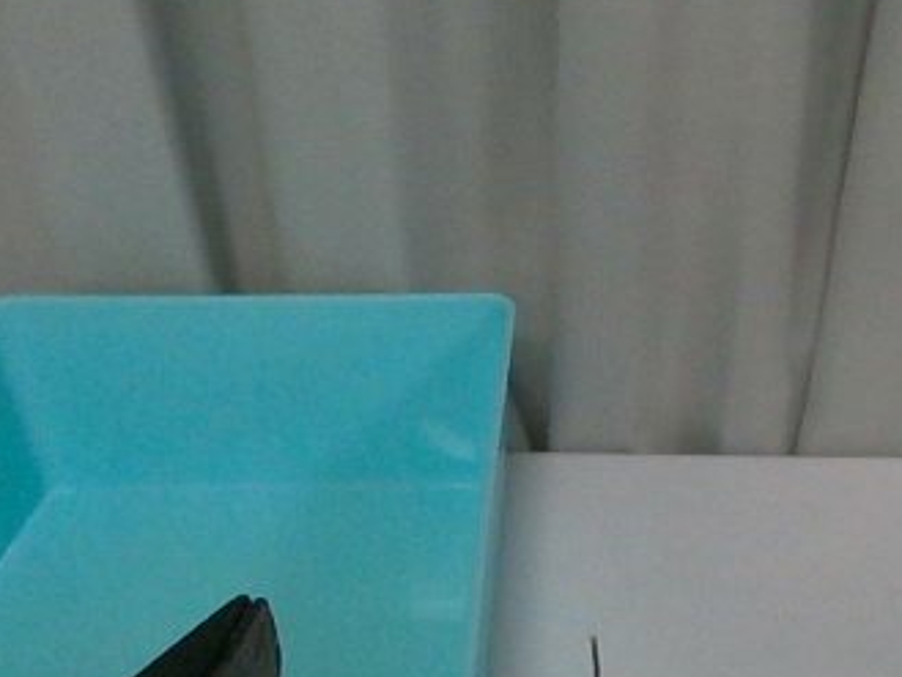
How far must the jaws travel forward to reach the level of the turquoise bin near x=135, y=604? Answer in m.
0.277 meters.
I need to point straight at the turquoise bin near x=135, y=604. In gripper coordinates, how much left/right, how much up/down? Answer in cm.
Left 20.7 centimeters, down 24.8 centimeters.
